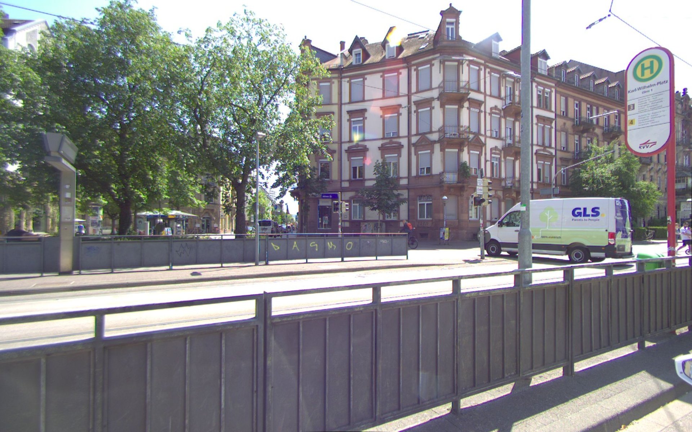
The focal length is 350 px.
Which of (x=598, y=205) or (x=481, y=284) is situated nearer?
(x=481, y=284)

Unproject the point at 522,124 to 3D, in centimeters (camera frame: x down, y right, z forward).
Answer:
(-81, 156, 317)

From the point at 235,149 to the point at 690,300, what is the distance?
17081 millimetres

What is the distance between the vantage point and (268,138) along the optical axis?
19.3 meters

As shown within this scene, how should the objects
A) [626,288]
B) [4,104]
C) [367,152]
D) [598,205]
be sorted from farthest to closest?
[367,152], [4,104], [598,205], [626,288]

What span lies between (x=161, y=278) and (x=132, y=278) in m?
0.67

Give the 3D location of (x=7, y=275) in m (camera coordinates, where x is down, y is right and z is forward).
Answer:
(1.32, -8.19, 8.53)

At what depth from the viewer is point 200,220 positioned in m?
64.2

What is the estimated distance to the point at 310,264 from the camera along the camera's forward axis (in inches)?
431

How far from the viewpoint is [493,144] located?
32.4m

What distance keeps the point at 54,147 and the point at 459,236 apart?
2749 cm

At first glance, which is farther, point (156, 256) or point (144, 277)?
point (156, 256)

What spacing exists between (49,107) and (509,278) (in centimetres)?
1843

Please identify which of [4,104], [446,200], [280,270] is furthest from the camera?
[446,200]

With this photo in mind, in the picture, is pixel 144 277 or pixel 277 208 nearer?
pixel 144 277

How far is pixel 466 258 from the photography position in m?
13.8

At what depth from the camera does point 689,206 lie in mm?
43540

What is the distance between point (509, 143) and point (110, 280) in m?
32.2

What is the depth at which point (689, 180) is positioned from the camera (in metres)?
50.0

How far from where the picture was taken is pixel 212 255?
10.9 meters

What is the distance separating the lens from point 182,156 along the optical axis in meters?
17.7

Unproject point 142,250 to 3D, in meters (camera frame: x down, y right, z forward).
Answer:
(0.85, -5.82, 10.00)

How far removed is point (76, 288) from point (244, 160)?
37.3ft
